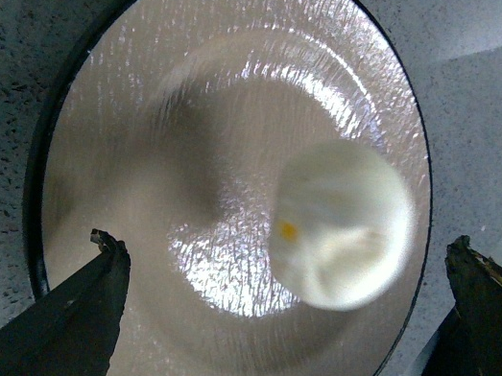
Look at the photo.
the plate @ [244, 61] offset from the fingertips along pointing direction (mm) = 104
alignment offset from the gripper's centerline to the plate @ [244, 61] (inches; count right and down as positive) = [-0.5, -1.0]
